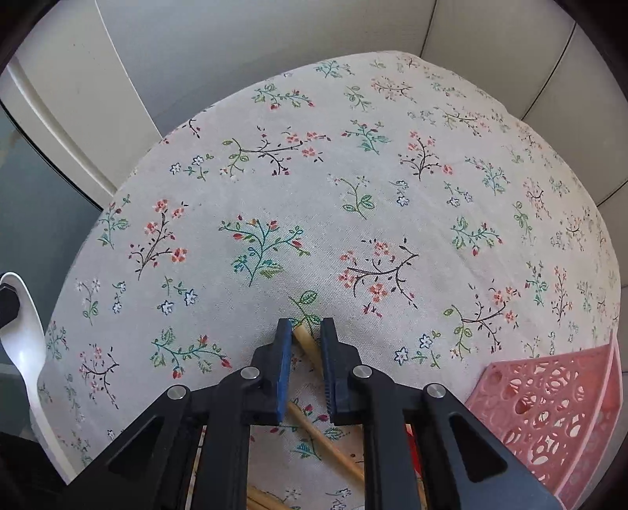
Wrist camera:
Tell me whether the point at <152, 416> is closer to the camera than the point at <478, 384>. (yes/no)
Yes
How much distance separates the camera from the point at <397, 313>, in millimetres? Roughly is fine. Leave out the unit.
134
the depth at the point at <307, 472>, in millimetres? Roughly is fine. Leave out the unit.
104
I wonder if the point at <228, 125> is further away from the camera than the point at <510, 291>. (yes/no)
Yes
